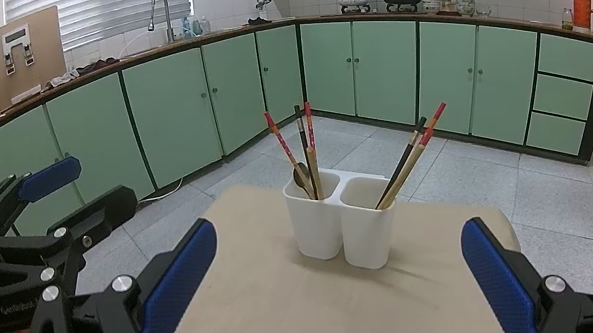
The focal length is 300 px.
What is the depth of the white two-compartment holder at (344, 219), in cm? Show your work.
Real size ~ 14.2 cm
Opposite edges: (287, 209), (391, 224)
Apparent size = sqrt((391 - 287)**2 + (224 - 209)**2) = 105 px
Distance from the camera = focal length * real size / apparent size = 300 * 14.2 / 105 = 40.6 cm
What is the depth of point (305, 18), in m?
2.072
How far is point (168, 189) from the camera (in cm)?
150.3
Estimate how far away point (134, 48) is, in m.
1.558
